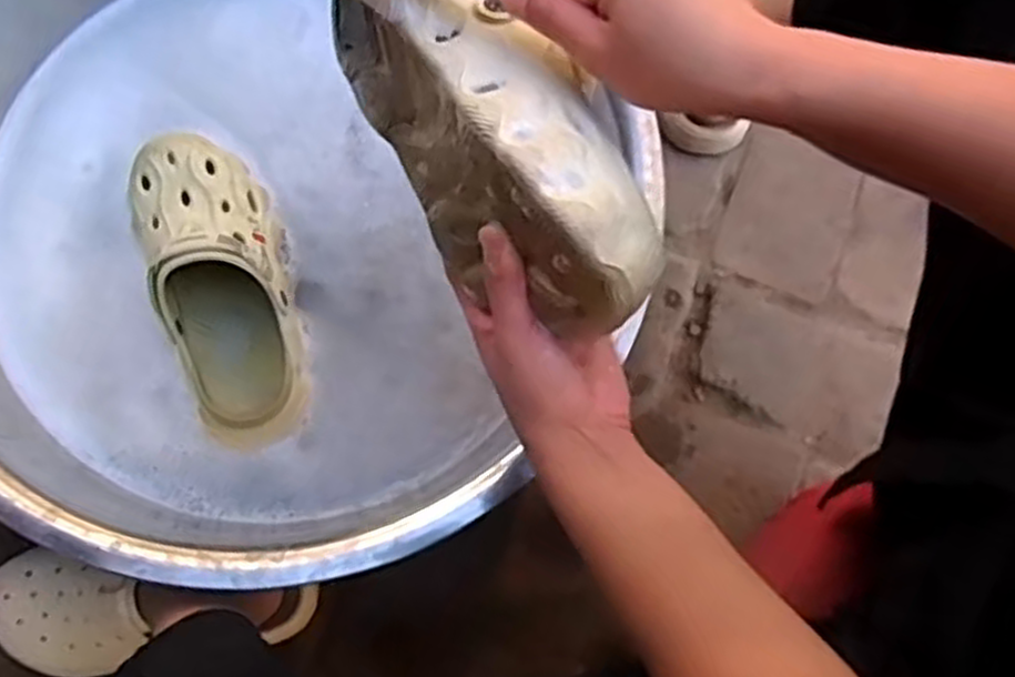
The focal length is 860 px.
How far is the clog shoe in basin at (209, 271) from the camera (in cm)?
70.3
